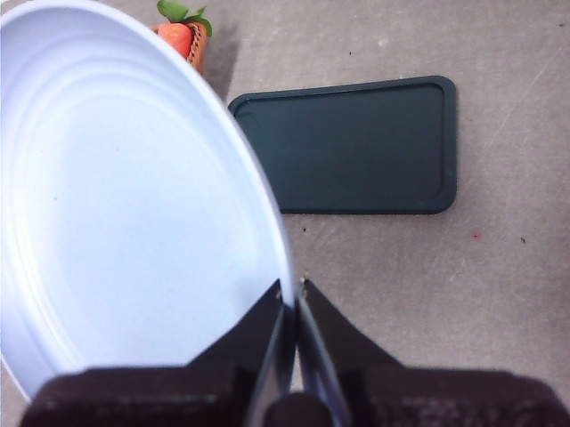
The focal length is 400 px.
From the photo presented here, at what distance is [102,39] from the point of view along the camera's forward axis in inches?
5.77

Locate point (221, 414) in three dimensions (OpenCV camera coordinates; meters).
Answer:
(-0.009, 0.027, 0.054)

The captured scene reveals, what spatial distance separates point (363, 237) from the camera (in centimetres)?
39.0

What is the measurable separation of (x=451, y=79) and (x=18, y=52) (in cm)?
40.6

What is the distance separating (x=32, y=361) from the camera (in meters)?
0.199

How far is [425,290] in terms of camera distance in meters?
0.353

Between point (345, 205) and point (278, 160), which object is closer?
point (345, 205)

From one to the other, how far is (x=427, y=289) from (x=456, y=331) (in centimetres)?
4.0

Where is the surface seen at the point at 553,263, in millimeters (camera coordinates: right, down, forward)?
(216, 43, 333)

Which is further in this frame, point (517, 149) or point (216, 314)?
point (517, 149)

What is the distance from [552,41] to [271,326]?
0.479 metres

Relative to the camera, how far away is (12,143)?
186mm

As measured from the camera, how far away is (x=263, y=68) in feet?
1.756

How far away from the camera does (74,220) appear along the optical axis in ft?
0.622

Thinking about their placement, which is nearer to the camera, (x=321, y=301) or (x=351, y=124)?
(x=321, y=301)

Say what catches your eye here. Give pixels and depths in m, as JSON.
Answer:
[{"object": "blue plate", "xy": [116, 197], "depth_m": 0.176}]

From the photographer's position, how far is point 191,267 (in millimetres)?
167

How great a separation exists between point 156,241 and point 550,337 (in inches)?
11.98
